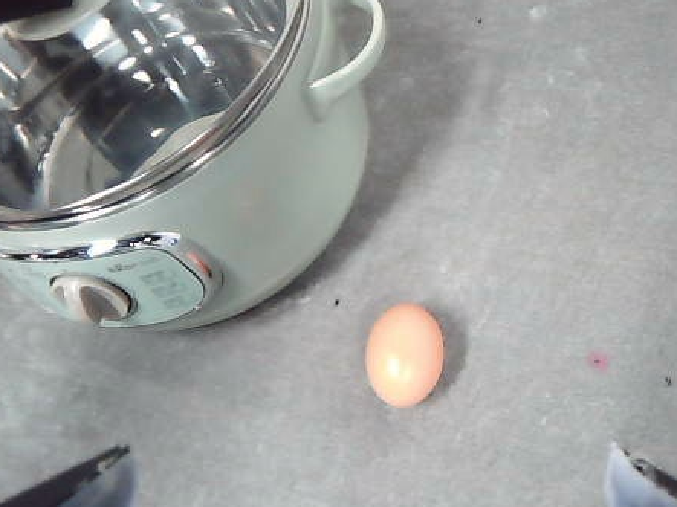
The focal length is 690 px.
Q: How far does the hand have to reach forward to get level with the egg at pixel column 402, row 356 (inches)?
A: 8.6
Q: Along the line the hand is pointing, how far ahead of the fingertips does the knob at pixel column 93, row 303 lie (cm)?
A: 22.8
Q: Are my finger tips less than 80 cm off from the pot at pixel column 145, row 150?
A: yep
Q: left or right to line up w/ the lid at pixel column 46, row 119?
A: left
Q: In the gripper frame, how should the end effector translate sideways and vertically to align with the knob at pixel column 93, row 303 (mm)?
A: 152 left, then 44 down
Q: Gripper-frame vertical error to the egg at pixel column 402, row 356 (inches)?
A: 2.8 down
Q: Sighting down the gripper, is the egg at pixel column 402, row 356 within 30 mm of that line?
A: nope
